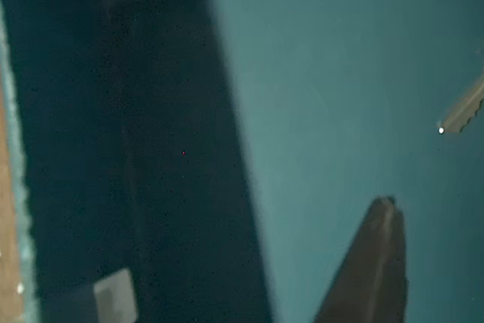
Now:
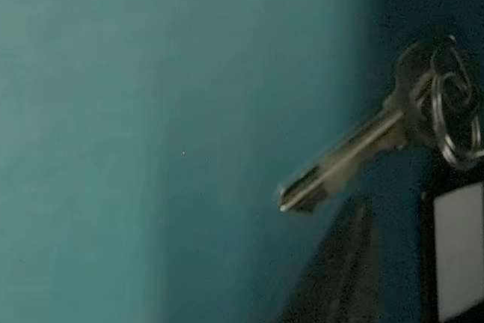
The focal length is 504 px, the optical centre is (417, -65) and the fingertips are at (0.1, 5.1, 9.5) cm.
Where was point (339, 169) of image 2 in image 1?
[468, 106]
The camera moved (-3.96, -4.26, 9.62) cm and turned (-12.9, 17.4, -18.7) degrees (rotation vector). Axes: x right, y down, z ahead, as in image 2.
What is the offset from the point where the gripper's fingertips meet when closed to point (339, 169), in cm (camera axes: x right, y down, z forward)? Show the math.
In image 1: (468, 106)
Lens distortion: small
Corrected for the turn = (468, 106) rotated by (12.9, -17.4, 18.7) degrees = (278, -27)
Shift in y = -27 - 169 = -196 px
Pixels from centre = -27 - (-65) = 38 px
Depth = (focal length × move down - pixels from centre × move ahead) / shift = (504 × (-4.26) - 38 × 9.62) / (-196) = (-2147.04 - 365.56) / (-196) = -2512.6 / (-196) = 12.8 cm
Right of the camera ≈ -2.0 cm
Down from the camera ≈ 5.6 cm
Offset = (right, down, depth) - fingertips = (-2.0, 5.6, 12.8) - (0.1, 5.1, 9.5) = (-2.1, 0.5, 3.3) cm
Between the fingers? no
